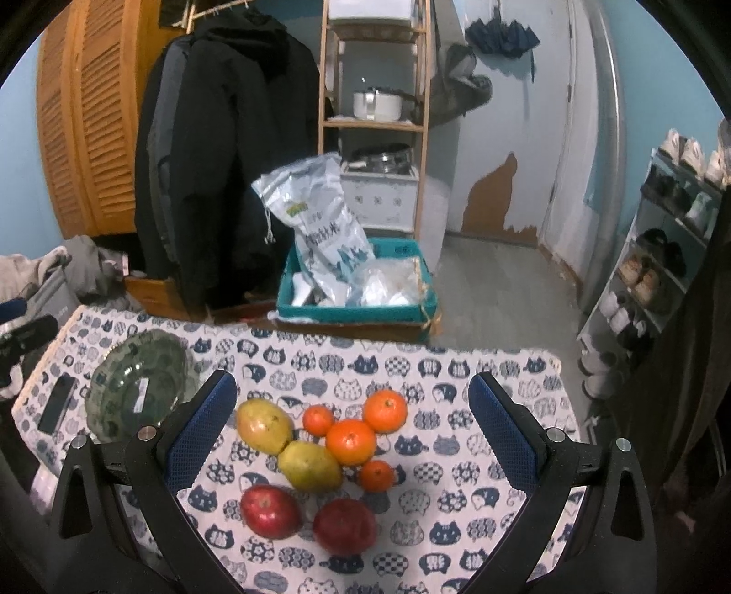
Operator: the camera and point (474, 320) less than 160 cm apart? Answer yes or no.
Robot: yes
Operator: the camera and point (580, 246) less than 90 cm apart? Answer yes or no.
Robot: no
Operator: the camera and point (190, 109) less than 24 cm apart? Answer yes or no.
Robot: no
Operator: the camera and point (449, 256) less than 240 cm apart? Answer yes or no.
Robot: yes
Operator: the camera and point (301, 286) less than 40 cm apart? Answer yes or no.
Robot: no
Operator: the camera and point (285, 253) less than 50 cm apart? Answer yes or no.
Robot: no
